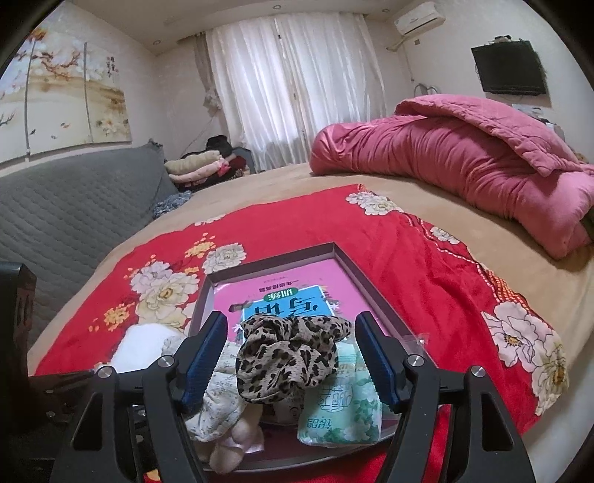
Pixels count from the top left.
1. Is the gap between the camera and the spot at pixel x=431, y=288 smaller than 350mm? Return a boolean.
True
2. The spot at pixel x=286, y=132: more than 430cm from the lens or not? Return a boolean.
False
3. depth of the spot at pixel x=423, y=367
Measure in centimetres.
6.8cm
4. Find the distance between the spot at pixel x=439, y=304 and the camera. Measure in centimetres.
23.2cm
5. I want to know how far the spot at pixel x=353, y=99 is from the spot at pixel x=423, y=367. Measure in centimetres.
323.3cm
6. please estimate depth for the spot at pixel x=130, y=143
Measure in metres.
1.462m
